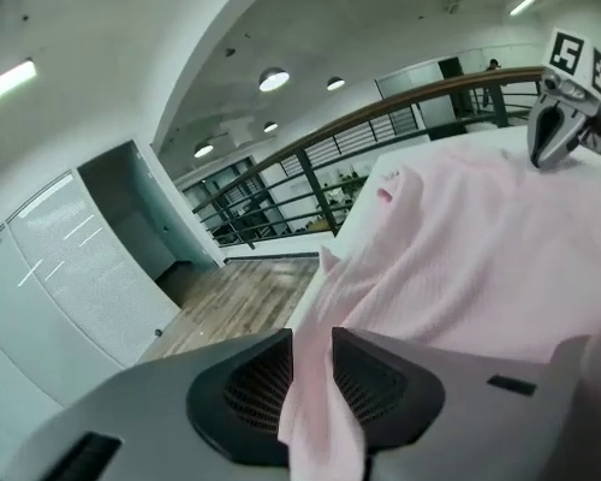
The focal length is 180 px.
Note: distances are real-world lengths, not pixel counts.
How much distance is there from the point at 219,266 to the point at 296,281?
1.83 metres

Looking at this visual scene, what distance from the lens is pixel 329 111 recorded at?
5.93 meters

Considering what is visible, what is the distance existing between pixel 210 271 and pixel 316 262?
216.1 centimetres

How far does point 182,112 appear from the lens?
352.6 centimetres

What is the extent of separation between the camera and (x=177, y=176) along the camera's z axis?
4643mm

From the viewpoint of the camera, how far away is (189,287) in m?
2.82

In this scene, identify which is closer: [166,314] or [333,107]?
[166,314]

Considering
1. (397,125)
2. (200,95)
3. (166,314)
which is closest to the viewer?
(166,314)

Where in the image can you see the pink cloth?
(317, 403)

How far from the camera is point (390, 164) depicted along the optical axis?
526 mm

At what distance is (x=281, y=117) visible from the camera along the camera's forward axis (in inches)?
249.29

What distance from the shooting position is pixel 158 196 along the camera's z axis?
7.908ft

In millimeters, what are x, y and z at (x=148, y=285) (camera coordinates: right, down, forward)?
(-2076, 602, 2012)

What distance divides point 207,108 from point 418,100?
5548 mm

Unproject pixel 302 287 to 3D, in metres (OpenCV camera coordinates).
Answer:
(0.013, 0.402, 1.483)

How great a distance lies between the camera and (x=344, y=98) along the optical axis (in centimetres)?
542.0

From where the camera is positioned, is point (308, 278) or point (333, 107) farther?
point (333, 107)

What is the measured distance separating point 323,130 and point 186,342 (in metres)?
2.30
